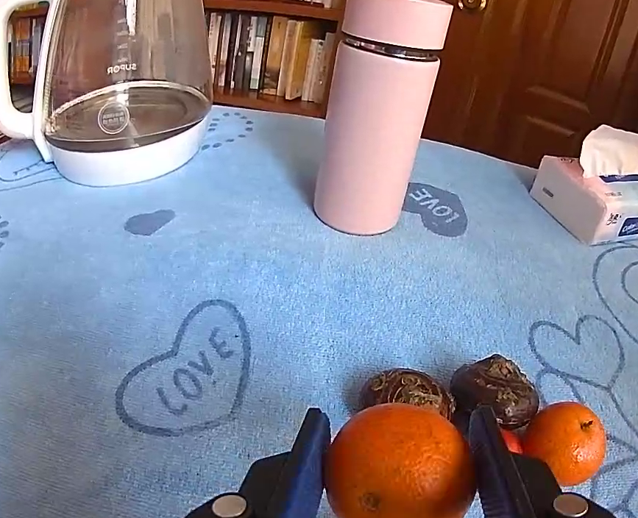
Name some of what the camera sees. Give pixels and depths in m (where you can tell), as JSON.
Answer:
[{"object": "pink flask", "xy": [382, 112], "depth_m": 0.260}, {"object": "glass kettle", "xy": [124, 62]}, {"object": "tissue pack", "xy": [607, 193], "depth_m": 0.330}]

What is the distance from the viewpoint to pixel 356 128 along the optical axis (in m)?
0.27

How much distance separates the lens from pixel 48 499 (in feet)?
0.44

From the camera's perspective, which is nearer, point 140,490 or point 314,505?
point 314,505

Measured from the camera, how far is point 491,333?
24.0 centimetres

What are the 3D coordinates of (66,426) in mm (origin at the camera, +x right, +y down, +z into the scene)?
(-112, 67, 163)

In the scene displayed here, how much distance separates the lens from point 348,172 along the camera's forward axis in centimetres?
28.7

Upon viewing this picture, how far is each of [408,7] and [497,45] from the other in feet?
3.39

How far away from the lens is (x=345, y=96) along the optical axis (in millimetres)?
262

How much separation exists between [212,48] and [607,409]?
1.26 metres

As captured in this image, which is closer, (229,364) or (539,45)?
(229,364)

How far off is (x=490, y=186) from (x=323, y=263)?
21.6 centimetres

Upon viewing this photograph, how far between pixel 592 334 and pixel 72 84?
0.41m

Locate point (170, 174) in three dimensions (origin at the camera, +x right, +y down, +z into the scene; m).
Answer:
(-0.118, -0.067, 0.340)

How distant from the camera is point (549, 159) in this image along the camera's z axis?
14.88 inches

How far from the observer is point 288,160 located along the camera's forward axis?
37.9cm

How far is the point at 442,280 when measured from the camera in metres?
0.27

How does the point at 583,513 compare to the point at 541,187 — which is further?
the point at 541,187
